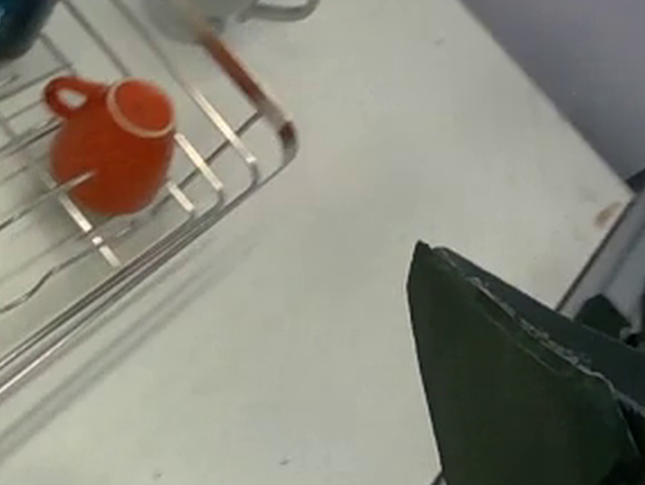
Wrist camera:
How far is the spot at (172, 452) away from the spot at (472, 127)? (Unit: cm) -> Just about 39.2 cm.
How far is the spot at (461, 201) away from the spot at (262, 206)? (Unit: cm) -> Just about 18.0 cm.
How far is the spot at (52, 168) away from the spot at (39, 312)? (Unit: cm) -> Just about 7.8 cm.
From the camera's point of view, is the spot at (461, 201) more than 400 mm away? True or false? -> true
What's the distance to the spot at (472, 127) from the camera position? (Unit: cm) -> Looks like 73.0 cm.
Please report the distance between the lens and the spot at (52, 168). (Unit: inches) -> The camera is 18.1 in from the spot at (52, 168).
